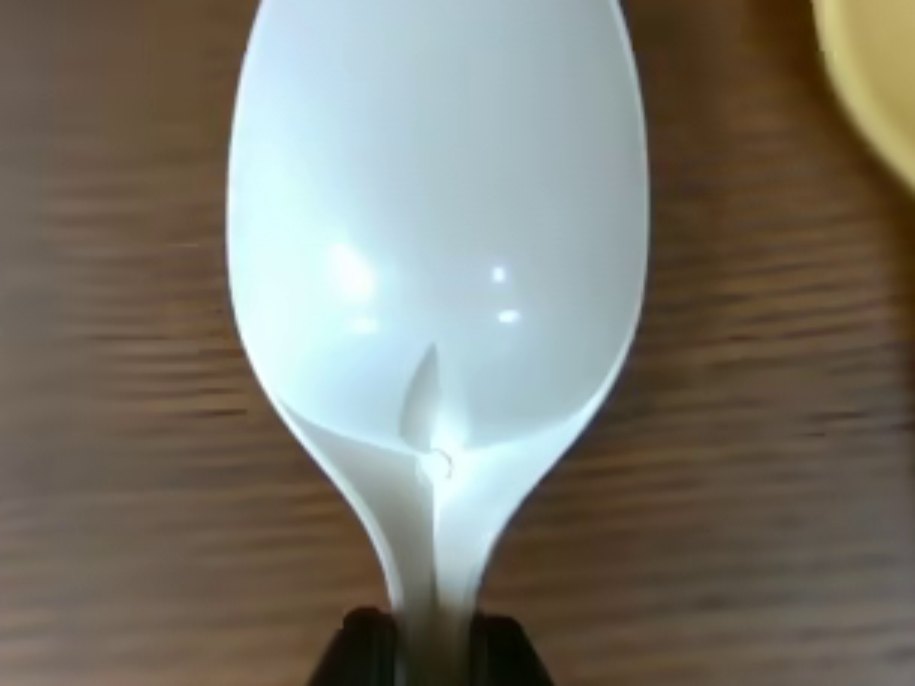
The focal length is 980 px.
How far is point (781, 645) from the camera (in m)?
0.11
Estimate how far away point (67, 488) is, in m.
0.11
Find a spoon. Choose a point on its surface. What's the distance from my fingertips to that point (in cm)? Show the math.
Where the fingertips would meet: pixel (428, 658), depth ≈ 9.5 cm
Spoon: pixel (434, 188), depth ≈ 9.0 cm
Ahead = object depth - fingertip depth = 9.0 - 9.5 = -0.5 cm
Right of the fingertips ≈ 0.1 cm
Down from the fingertips ≈ -4.5 cm
Total distance = √(ahead² + right² + down²) = √((-0.5)² + 0.1² + (-4.5)²) = 4.5 cm
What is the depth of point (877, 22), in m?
0.09
